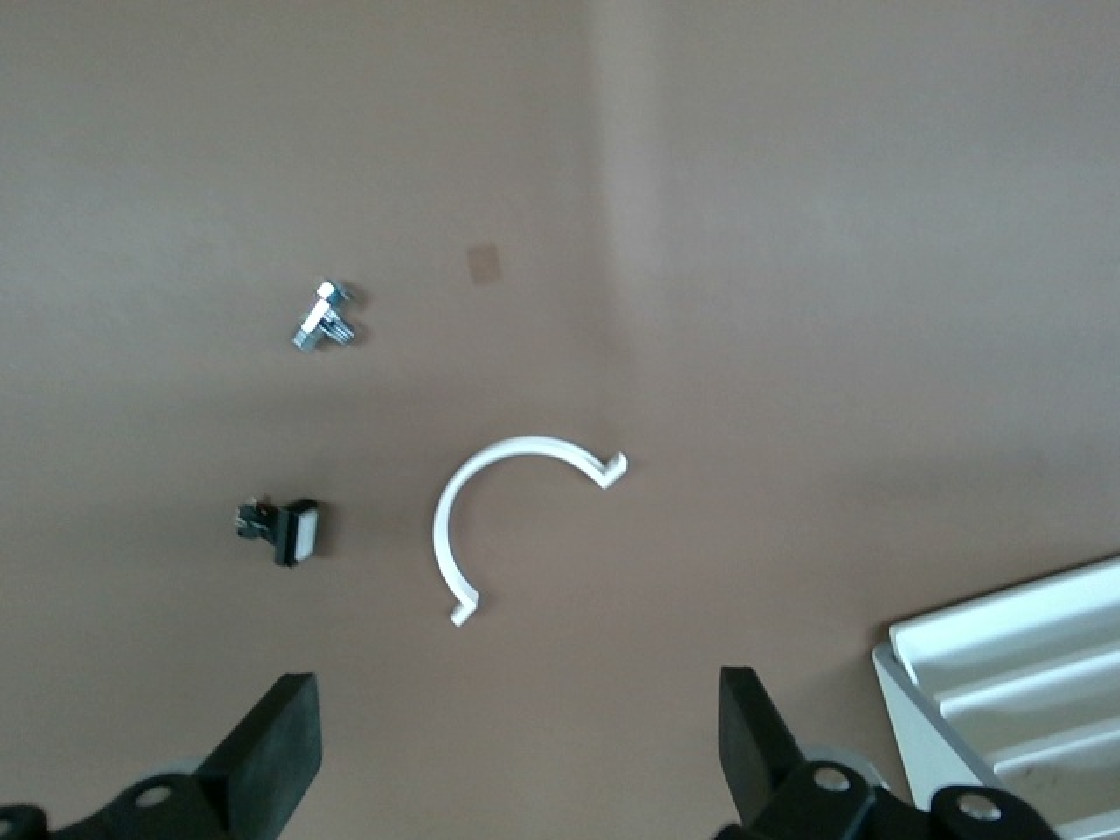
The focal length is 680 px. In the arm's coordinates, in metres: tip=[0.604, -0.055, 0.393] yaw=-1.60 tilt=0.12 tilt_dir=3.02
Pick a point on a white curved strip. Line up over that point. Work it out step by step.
White curved strip: pixel (468, 471)
Where the gripper would land: (557, 404)
Offset right in the picture: about -0.074 m
Offset up in the picture: about -0.053 m
Picture right, in the arm's axes = (cos(yaw), sin(yaw)) = (cos(-1.60), sin(-1.60)) = (-0.029, -1.000)
Picture up, in the arm's axes = (-sin(yaw), cos(yaw)) = (1.000, -0.029)
Move = offset right * picture right + offset up * picture up = -0.074 * (-0.029, -1.000) + (-0.053) * (1.000, -0.029) = (-0.051, 0.076) m
Goal = tip + move = (0.604, -0.055) + (-0.051, 0.076) = (0.553, 0.021) m
Length of the move = sqrt((-0.051)^2 + 0.076^2) = 0.092 m
Lined up to begin with (within 0.02 m)? 0.092 >= 0.02, so no
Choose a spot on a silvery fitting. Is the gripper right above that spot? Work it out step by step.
Silvery fitting: pixel (324, 319)
Where the gripper would land: (557, 404)
Offset right in the picture: about -0.181 m
Offset up in the picture: about 0.073 m
Picture right, in the arm's axes = (cos(yaw), sin(yaw)) = (cos(-1.60), sin(-1.60)) = (-0.029, -1.000)
Picture up, in the arm's axes = (-sin(yaw), cos(yaw)) = (1.000, -0.029)
Move = offset right * picture right + offset up * picture up = -0.181 * (-0.029, -1.000) + 0.073 * (1.000, -0.029) = (0.078, 0.179) m
Goal = tip + move = (0.604, -0.055) + (0.078, 0.179) = (0.682, 0.124) m
Length of the move = sqrt(0.078^2 + 0.179^2) = 0.195 m
Lined up (within 0.02 m)? 0.195 >= 0.02, so no
